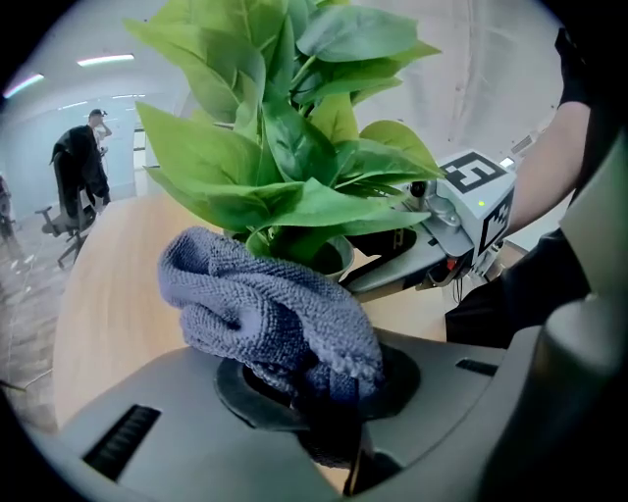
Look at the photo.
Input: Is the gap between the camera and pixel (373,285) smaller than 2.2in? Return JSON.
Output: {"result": false}
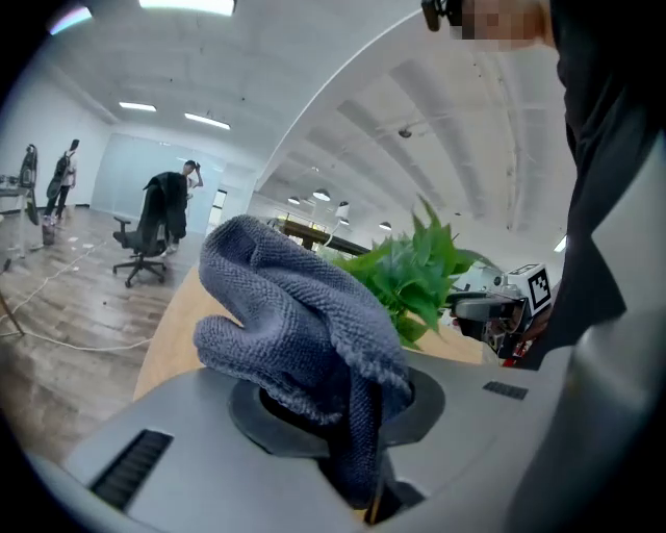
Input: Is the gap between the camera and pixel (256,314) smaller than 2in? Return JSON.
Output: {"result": false}
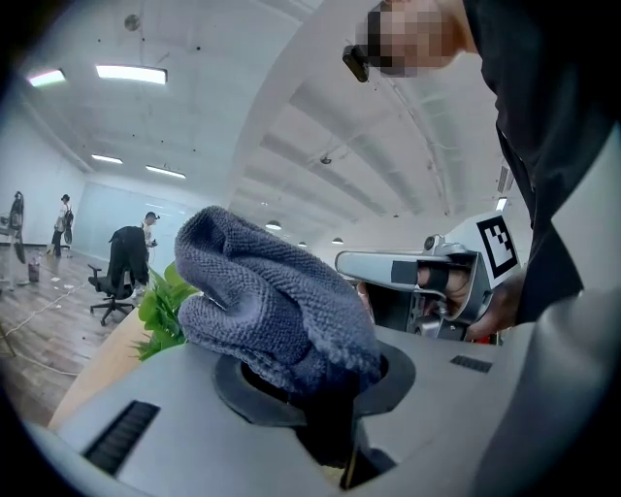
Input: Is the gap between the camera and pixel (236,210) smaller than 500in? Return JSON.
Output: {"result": true}
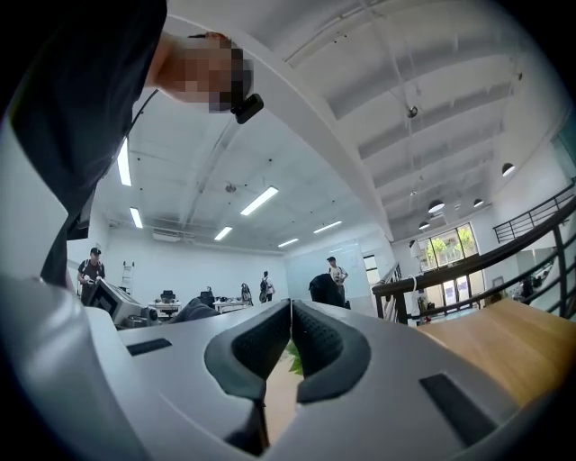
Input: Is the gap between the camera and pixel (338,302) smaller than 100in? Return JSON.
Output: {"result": true}
